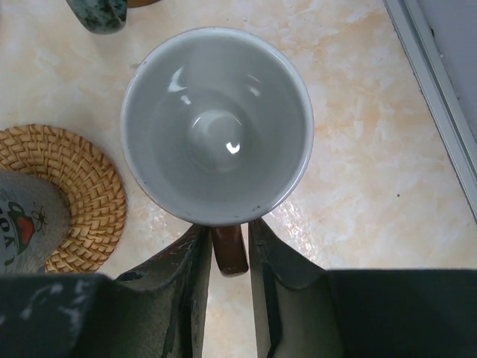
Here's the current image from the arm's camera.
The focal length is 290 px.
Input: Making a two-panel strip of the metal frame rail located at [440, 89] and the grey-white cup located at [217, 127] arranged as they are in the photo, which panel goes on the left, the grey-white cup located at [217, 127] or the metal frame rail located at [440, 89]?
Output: The grey-white cup.
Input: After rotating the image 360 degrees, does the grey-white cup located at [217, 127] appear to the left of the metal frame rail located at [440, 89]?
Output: Yes.
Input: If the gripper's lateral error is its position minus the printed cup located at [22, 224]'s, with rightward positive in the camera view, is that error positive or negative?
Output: Positive.
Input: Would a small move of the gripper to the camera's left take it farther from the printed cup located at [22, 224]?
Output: No.
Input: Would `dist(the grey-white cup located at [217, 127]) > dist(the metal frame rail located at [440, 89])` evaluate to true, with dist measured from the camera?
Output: No.
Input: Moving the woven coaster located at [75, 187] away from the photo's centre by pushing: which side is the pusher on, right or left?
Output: Right.
